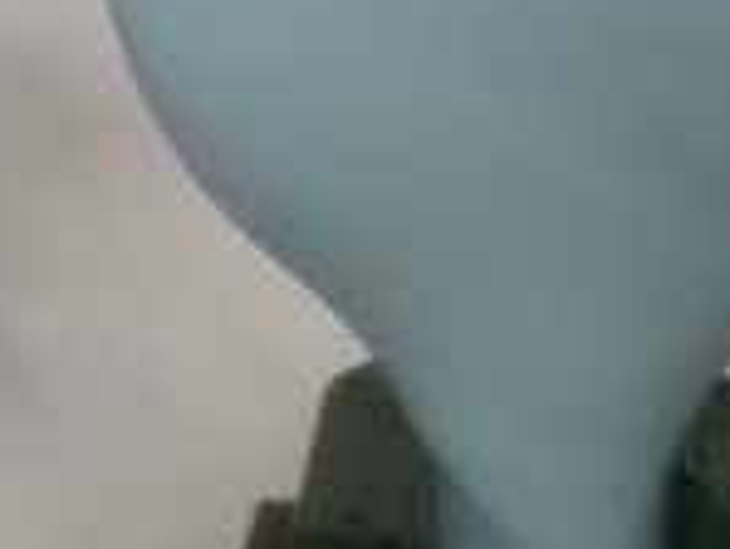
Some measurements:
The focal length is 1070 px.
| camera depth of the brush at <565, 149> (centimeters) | 7.7 |
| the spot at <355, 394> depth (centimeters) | 9.4 |
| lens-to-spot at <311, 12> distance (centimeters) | 7.6 |
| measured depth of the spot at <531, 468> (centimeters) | 8.1 |
